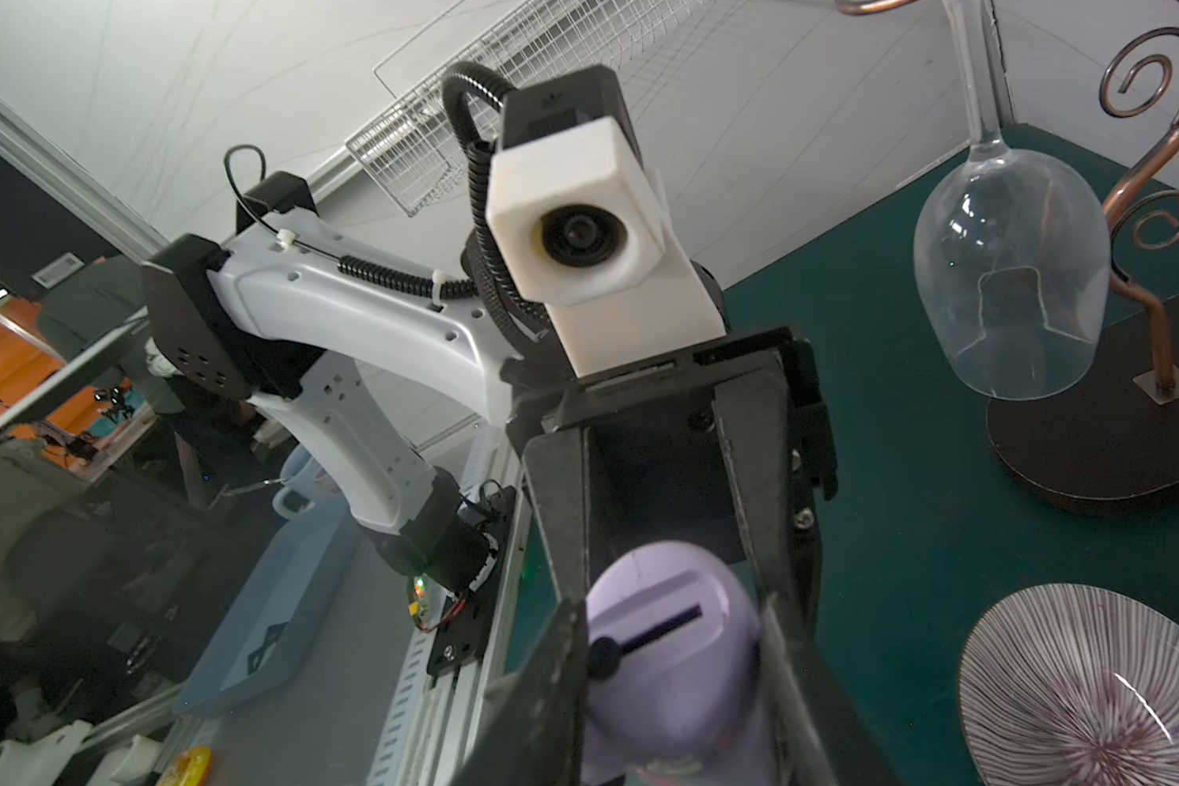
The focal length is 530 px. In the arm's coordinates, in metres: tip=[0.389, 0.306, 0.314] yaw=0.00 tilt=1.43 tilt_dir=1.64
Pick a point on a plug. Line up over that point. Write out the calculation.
Plug: pixel (665, 590)
Spot straight below the gripper: (668, 631)
Error right in the image: about 0.000 m
Error up in the image: about 0.006 m
Image right, in the arm's axes = (cos(yaw), sin(yaw)) = (cos(0.00), sin(0.00)) = (1.000, 0.000)
Image up, in the arm's axes = (-sin(yaw), cos(yaw)) = (0.000, 1.000)
Move = error right * image right + error up * image up = 0.000 * (1.000, 0.000) + 0.006 * (0.000, 1.000) = (0.000, 0.006) m
Target = tip + move = (0.389, 0.306) + (0.000, 0.006) = (0.389, 0.312) m
Length of the move = sqrt(0.000^2 + 0.006^2) = 0.006 m
Lined up already (within 0.02 m)? 0.006 < 0.02, so yes
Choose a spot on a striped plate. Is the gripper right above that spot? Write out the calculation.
Striped plate: pixel (1106, 708)
Spot straight below the gripper: (668, 631)
Error right in the image: about 0.103 m
Error up in the image: about 0.067 m (measured in the arm's xy plane; from this camera angle, the point appears below the landing spot)
Image right, in the arm's axes = (cos(yaw), sin(yaw)) = (cos(0.00), sin(0.00)) = (1.000, 0.000)
Image up, in the arm's axes = (-sin(yaw), cos(yaw)) = (0.000, 1.000)
Move = error right * image right + error up * image up = 0.103 * (1.000, 0.000) + 0.067 * (0.000, 1.000) = (0.103, 0.067) m
Target = tip + move = (0.389, 0.306) + (0.103, 0.067) = (0.492, 0.373) m
Length of the move = sqrt(0.103^2 + 0.067^2) = 0.123 m
Lined up (within 0.02 m)? 0.123 >= 0.02, so no
